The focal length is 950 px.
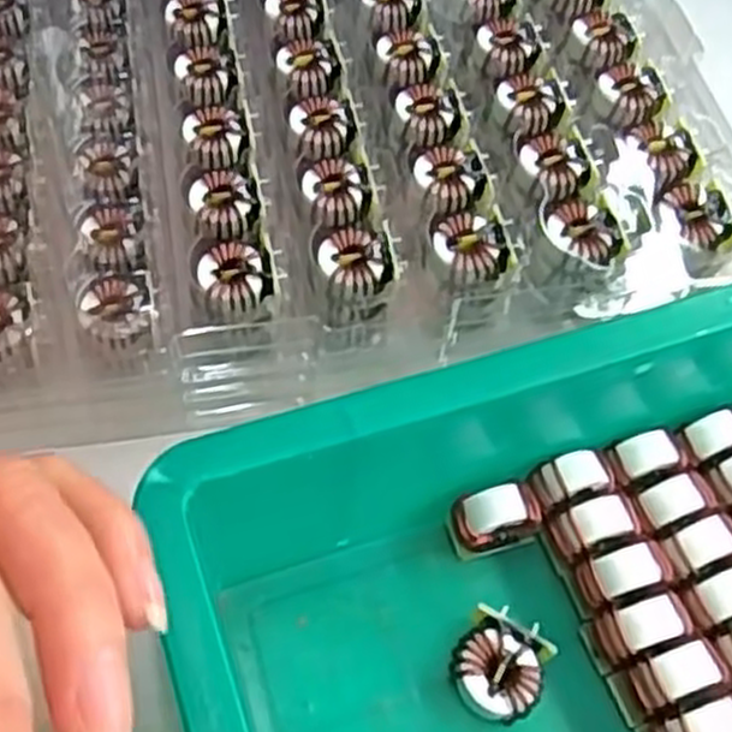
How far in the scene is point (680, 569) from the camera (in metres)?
0.30

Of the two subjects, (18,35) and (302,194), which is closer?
(302,194)

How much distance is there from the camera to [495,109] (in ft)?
1.19

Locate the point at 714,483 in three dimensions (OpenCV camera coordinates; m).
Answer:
(0.108, 0.035, 0.315)

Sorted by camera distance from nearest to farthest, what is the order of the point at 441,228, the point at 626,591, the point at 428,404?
the point at 428,404, the point at 626,591, the point at 441,228

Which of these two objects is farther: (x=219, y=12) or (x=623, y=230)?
(x=219, y=12)

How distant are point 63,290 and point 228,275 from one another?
0.06m

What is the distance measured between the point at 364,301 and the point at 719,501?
4.97 inches

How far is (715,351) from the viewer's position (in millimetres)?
291

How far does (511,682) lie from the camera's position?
0.29 metres

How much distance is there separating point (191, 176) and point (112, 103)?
58 millimetres

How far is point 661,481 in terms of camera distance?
1.011 ft

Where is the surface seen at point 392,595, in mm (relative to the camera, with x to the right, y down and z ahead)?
(8, 71, 314)

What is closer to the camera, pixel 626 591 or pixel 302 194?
pixel 626 591

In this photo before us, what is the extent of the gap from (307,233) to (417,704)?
15.1cm

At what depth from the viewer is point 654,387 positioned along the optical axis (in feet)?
0.96

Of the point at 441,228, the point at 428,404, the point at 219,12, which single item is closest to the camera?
the point at 428,404

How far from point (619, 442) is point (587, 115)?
13.0cm

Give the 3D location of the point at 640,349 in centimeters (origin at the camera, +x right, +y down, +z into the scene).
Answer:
(7.6, -0.6, 27.4)

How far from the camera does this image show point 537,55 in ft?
1.24

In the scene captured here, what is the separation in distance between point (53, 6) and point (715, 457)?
311mm

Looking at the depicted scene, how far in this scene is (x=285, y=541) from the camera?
0.29 meters

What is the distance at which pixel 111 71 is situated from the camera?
37.3 centimetres
